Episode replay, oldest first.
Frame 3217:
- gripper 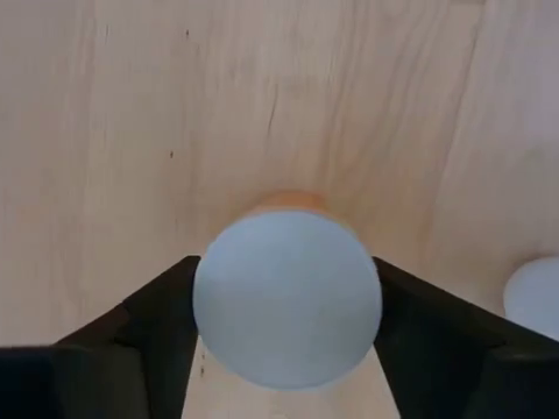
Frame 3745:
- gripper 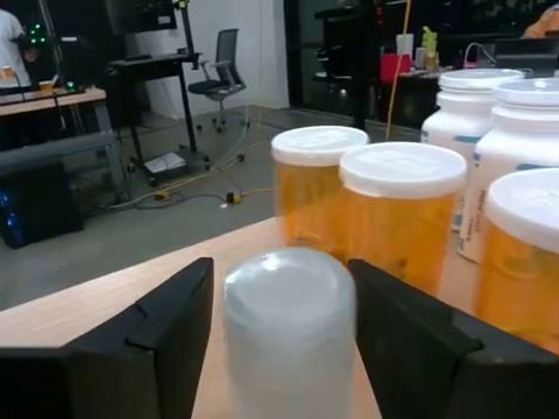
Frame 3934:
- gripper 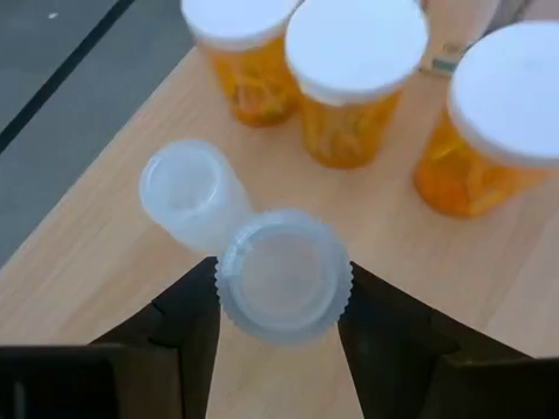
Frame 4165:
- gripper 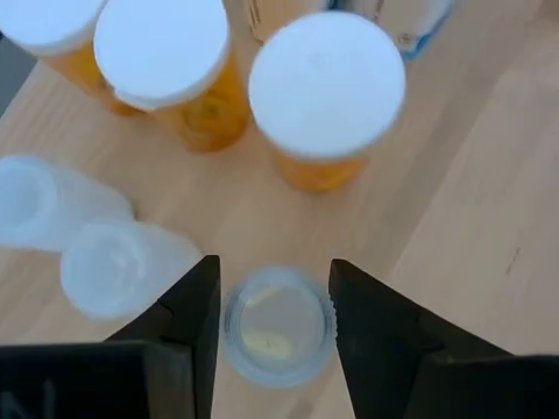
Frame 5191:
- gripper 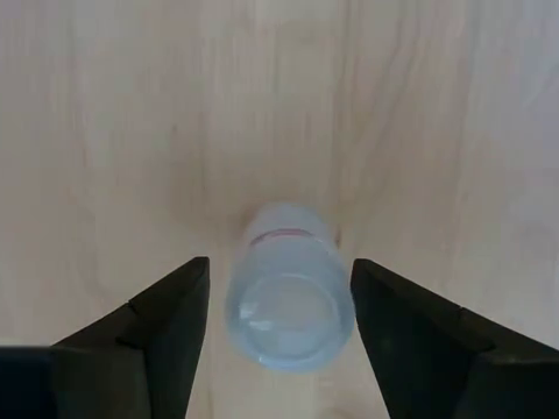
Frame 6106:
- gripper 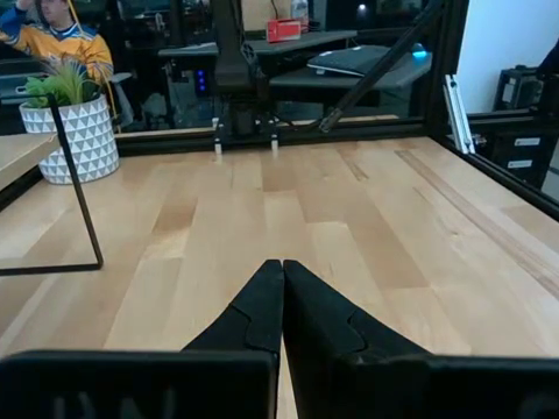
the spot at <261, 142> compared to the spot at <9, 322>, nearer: spot at <9, 322>
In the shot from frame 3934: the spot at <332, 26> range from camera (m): 0.12
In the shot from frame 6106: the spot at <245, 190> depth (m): 0.55
